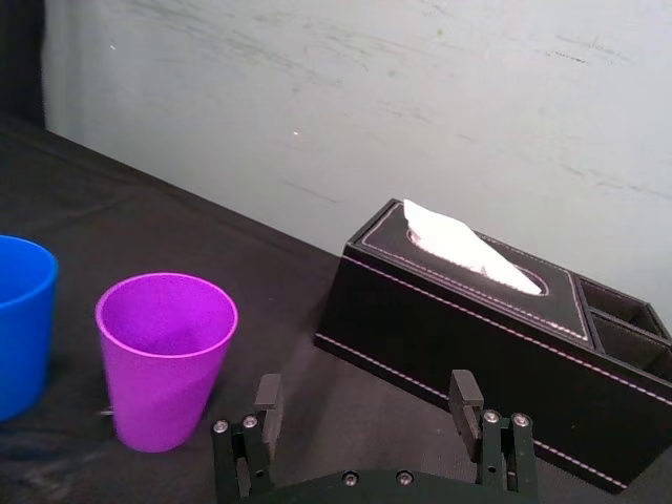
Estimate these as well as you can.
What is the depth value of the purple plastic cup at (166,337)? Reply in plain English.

Looking through the camera, the purple plastic cup at (166,337) is about 24.0 cm away.

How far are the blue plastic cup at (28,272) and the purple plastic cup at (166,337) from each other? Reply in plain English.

The vector from the blue plastic cup at (28,272) to the purple plastic cup at (166,337) has a length of 7.9 cm.

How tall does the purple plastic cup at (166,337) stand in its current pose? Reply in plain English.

The purple plastic cup at (166,337) rises 8.2 cm from the work surface.

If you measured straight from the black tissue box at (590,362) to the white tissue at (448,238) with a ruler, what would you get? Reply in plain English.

In the real scene, the black tissue box at (590,362) and the white tissue at (448,238) are separated by 12.6 cm, point to point.

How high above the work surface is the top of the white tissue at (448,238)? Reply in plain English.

The top of the white tissue at (448,238) is 11.2 cm above the work surface.

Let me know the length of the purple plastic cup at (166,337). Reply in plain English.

End to end, the purple plastic cup at (166,337) spans about 9.2 cm.

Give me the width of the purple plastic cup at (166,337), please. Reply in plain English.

Width-wise, the purple plastic cup at (166,337) comes in at 5.5 cm.

